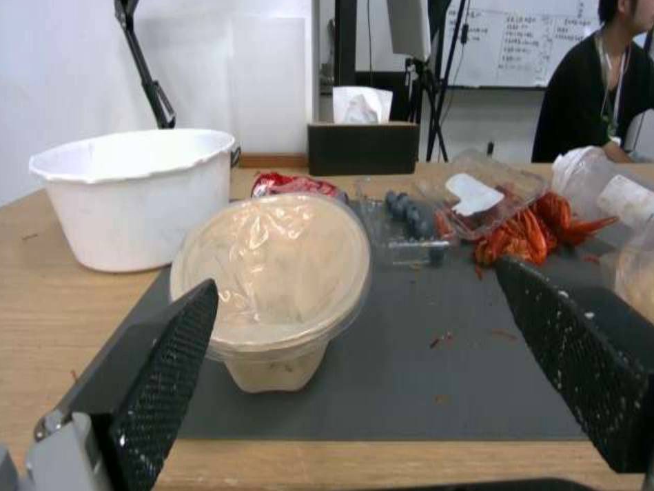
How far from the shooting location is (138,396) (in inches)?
2.89

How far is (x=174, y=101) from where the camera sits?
0.75 meters

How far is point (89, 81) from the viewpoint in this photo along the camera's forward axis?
0.73 meters

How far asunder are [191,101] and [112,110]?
17.9cm

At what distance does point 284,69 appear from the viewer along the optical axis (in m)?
0.69

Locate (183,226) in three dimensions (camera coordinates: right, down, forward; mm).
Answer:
(-162, -16, 379)

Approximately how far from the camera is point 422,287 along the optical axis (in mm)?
350

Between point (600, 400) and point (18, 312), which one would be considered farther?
point (18, 312)

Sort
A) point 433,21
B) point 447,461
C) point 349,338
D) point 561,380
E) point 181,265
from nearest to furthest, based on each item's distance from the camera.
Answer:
point 561,380 → point 447,461 → point 181,265 → point 349,338 → point 433,21

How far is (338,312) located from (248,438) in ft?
0.27

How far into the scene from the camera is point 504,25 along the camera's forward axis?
2.33 m

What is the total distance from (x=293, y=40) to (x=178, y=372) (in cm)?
67.7

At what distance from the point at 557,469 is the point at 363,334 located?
0.481ft

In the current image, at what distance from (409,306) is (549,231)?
0.764 ft

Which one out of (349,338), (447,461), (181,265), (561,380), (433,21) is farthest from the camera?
(433,21)

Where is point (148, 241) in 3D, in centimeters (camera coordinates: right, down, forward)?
(-19.3, -0.4, 36.1)

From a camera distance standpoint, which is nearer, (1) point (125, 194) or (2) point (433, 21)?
(1) point (125, 194)

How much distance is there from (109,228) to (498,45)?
8.865 ft

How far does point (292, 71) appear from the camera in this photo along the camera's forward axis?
0.70 metres

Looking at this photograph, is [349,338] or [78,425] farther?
[349,338]

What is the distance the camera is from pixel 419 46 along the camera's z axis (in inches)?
47.99

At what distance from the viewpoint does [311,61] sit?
0.72 meters

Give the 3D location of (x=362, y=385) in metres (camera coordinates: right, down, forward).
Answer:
(0.026, 0.077, 0.243)
